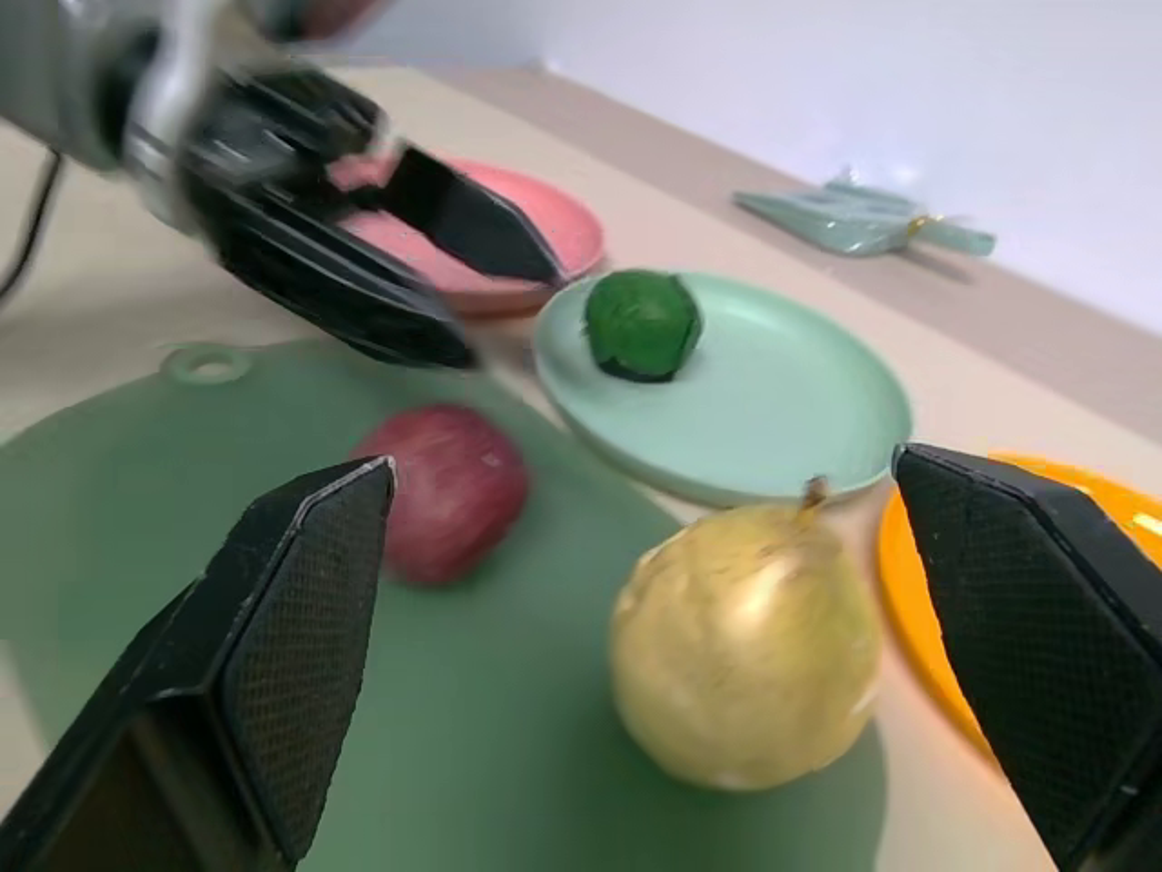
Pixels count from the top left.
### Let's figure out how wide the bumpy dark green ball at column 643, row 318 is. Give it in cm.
5.9 centimetres

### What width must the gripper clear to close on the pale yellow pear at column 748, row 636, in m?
0.073 metres

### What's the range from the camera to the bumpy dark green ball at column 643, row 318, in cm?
35.2 centimetres

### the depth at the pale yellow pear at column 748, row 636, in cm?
17.0 centimetres

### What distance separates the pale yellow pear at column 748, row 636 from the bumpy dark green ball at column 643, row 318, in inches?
8.3 inches

